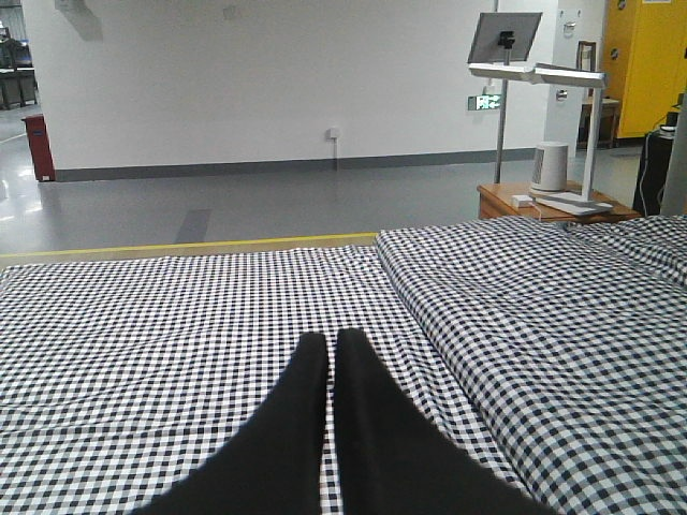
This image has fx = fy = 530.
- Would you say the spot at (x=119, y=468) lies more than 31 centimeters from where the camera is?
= yes
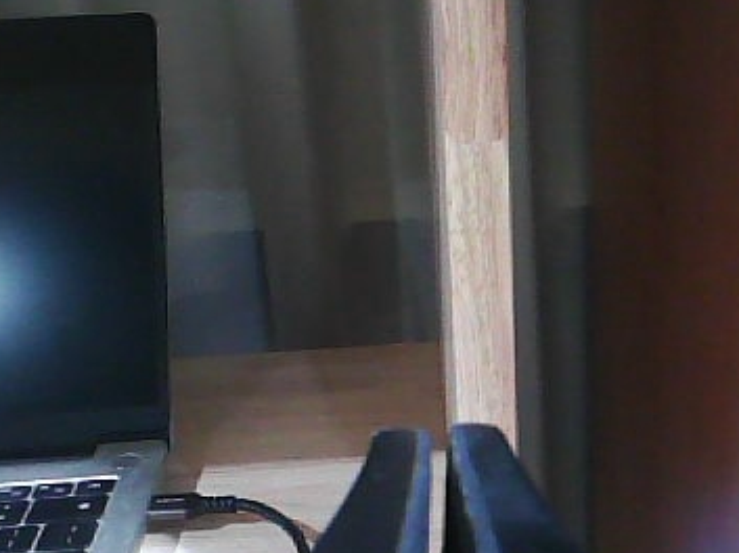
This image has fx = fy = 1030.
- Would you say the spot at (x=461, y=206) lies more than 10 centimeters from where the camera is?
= yes
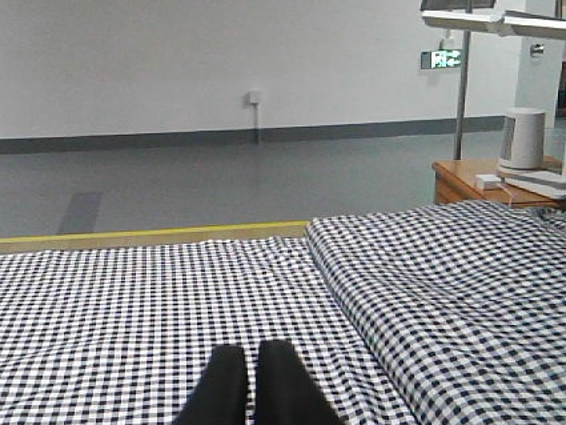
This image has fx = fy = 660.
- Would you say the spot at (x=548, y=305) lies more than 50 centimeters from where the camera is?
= yes
